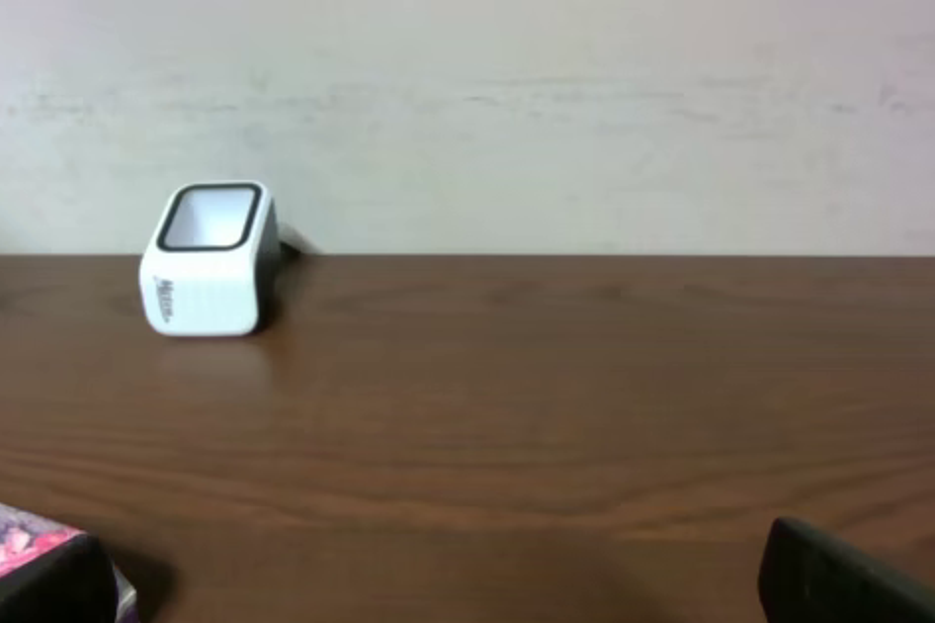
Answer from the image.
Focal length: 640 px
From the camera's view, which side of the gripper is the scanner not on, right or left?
Right.
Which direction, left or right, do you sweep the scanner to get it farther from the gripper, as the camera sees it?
Left.
